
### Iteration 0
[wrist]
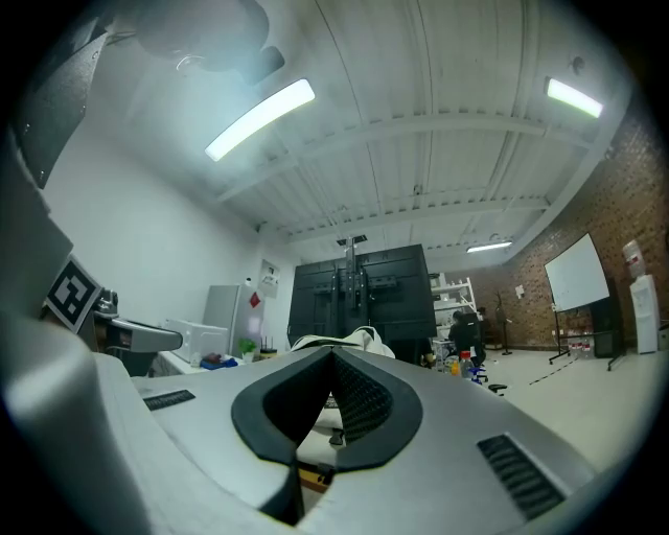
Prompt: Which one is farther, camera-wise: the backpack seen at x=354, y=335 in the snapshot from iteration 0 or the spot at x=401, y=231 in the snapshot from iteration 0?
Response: My answer is the spot at x=401, y=231 in the snapshot from iteration 0.


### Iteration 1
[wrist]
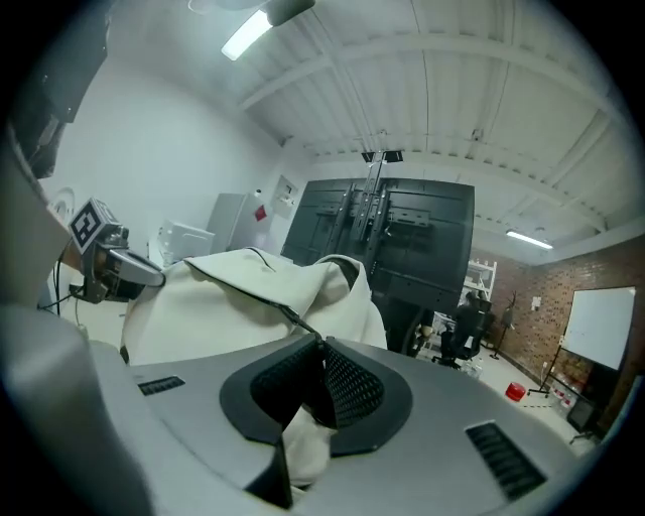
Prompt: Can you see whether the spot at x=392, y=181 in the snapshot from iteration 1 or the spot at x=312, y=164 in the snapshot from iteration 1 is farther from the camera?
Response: Probably the spot at x=312, y=164 in the snapshot from iteration 1.

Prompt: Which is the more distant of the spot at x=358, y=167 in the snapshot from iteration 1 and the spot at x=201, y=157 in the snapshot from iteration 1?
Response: The spot at x=358, y=167 in the snapshot from iteration 1 is more distant.

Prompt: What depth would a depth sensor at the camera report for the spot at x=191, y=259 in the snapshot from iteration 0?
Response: 1.60 m.

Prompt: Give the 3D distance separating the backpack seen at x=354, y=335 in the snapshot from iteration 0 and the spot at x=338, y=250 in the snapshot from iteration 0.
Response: About 3.47 m.

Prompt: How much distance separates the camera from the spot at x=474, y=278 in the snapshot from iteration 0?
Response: 3.46 m from the camera.

